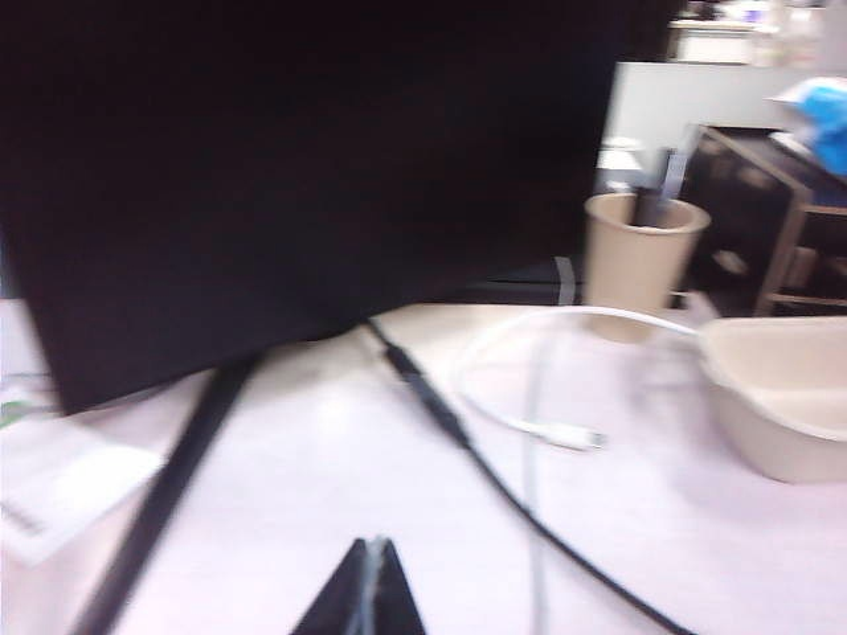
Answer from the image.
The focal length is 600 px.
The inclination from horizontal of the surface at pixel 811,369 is 75 degrees.
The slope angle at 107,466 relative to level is 0 degrees.
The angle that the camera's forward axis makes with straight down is 60 degrees.
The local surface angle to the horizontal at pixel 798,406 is 1 degree.
